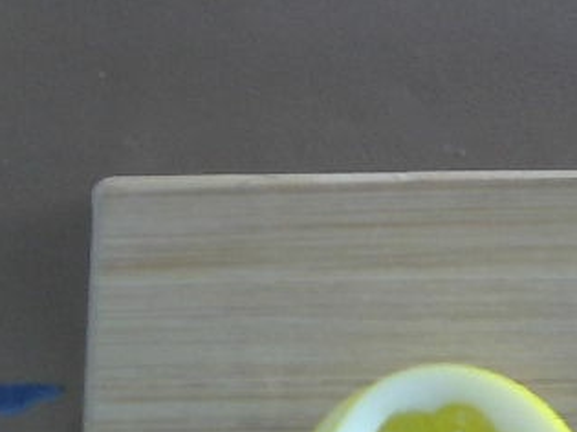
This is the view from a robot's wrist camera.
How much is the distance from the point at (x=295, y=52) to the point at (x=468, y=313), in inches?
2.8 in
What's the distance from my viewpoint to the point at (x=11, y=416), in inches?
7.9 in
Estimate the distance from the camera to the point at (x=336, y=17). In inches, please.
7.7 in
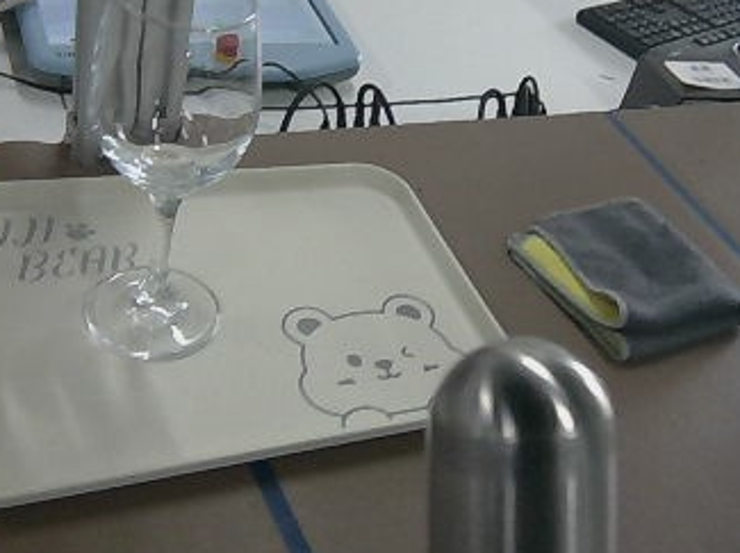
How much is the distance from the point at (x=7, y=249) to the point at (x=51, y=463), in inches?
5.9 in
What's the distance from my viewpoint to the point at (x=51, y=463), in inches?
19.7 in
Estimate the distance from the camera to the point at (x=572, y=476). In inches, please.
4.5 in
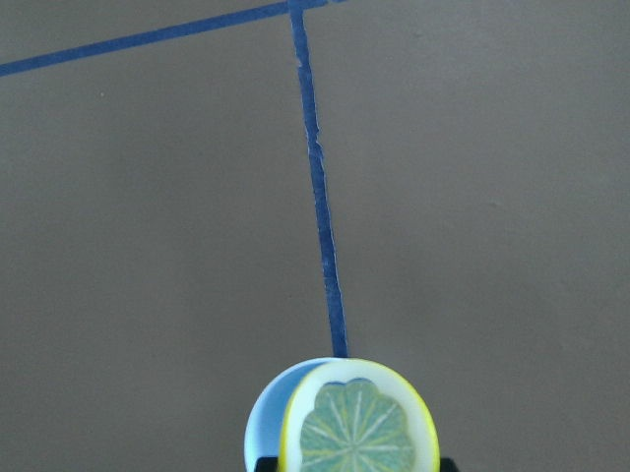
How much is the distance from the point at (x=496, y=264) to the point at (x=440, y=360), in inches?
2.7 in
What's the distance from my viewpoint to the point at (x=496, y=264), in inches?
11.0 in
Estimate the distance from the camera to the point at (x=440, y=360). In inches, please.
10.9 in
